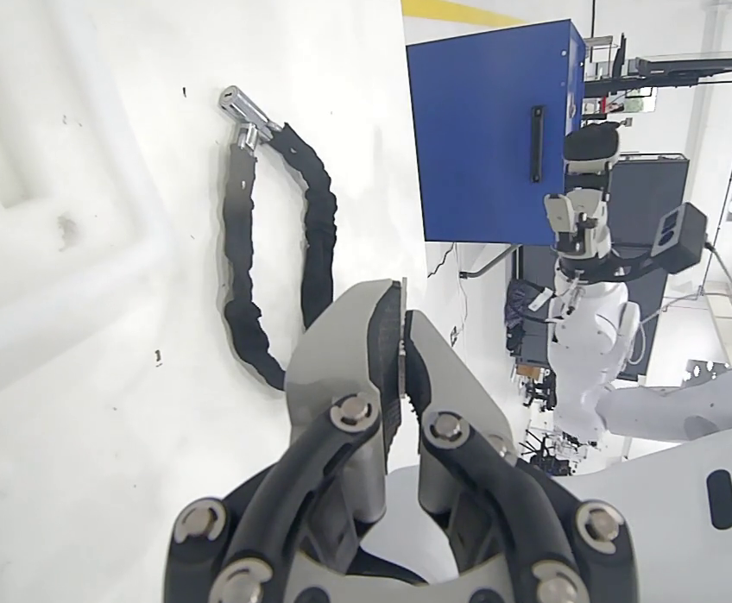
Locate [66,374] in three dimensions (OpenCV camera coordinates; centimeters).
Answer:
(-17.2, 4.2, 24.4)

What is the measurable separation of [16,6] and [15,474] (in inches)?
8.92

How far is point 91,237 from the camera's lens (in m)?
0.219

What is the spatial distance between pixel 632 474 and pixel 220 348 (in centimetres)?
46.8

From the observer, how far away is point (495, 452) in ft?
0.262

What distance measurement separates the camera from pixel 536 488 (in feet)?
0.236

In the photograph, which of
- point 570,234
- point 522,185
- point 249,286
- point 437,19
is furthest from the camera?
point 437,19

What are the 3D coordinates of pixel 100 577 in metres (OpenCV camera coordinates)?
(-0.173, 0.179, 0.264)

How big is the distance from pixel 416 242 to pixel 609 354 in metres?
0.344

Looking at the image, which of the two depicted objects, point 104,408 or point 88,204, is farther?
point 104,408

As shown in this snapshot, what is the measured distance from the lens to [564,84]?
709mm

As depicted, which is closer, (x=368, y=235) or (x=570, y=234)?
(x=570, y=234)

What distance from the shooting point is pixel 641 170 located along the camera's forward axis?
336.4cm

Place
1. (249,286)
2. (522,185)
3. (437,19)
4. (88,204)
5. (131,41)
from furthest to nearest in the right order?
(437,19)
(522,185)
(249,286)
(131,41)
(88,204)

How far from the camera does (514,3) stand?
3157 mm

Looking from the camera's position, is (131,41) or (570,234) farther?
(570,234)

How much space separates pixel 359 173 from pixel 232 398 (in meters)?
0.310

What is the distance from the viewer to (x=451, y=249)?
278.3 cm

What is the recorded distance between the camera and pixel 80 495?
0.253 metres

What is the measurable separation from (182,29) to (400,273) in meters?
0.423

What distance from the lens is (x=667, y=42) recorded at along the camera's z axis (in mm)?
5111

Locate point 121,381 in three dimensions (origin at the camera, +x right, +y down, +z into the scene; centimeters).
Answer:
(-15.7, 5.2, 27.3)

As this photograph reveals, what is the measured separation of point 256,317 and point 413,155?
43.6 cm
